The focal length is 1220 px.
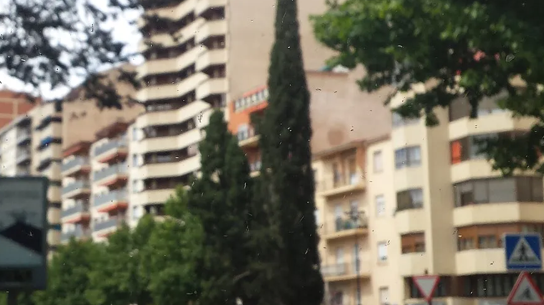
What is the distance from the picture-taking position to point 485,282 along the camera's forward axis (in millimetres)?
68851

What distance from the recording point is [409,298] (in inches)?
2853

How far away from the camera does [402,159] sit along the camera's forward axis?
237ft

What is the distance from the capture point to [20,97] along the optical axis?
1710 cm

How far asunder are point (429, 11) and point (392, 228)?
54794 millimetres

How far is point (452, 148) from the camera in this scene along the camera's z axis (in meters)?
70.1

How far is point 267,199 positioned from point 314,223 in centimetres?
280

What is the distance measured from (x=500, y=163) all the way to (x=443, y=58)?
13.0 ft

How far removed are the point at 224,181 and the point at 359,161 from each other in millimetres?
10772

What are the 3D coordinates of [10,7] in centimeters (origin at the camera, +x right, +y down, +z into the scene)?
(-370, -206, 1707)

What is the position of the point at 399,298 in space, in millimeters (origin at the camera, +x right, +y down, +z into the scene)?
(7413, 8591, 72857)

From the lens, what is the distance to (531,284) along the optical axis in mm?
20491

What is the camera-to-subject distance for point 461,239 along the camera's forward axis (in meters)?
69.4

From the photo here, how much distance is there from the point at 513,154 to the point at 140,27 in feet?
29.8

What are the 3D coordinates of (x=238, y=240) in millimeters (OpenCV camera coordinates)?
(-1962, 5050, 70426)

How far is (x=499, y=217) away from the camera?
67.7m

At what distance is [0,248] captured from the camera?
23.3m

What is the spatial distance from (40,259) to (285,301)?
134 ft
